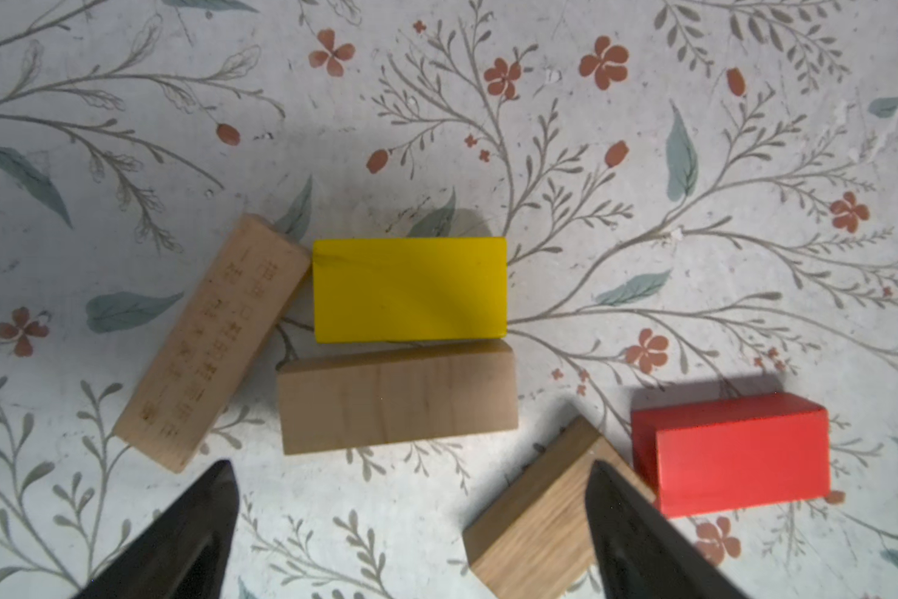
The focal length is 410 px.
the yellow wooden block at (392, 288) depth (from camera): 12.4 cm
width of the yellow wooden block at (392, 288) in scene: 2.9 cm
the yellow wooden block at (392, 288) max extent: 5.9 cm
